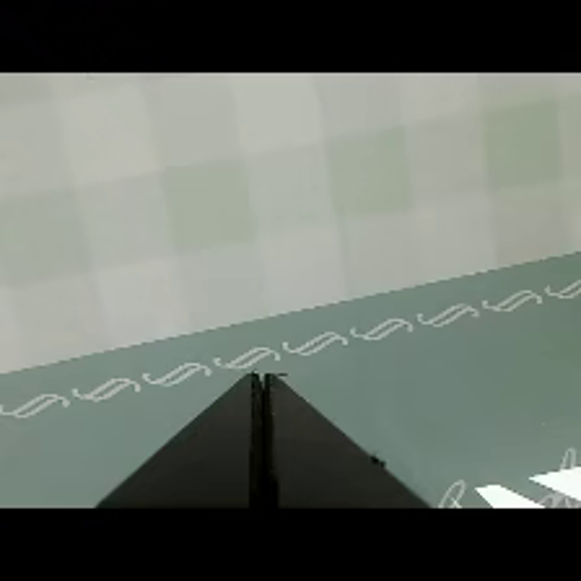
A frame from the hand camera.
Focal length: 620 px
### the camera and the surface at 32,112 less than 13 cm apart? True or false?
False

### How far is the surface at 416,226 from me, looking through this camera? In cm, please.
30.9 cm

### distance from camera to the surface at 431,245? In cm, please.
31.2 cm

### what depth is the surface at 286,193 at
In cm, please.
29.8 cm

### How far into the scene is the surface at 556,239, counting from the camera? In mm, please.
320 mm

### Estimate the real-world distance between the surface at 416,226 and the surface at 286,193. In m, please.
0.067 m

